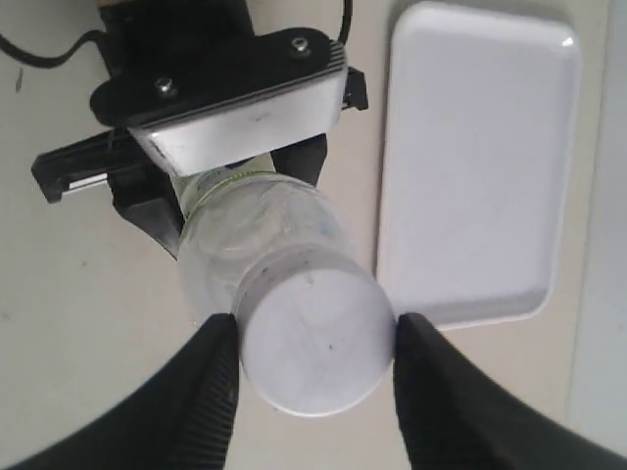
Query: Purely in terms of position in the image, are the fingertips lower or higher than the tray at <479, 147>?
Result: The fingertips are lower in the image.
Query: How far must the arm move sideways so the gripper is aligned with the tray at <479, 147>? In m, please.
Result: It's 0.146 meters to the right.
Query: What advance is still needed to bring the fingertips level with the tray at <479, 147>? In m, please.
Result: I'd say 0.308 meters.
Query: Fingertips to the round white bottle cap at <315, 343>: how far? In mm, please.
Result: 22 millimeters.
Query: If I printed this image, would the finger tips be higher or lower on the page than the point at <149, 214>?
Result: The finger tips are lower in the image.
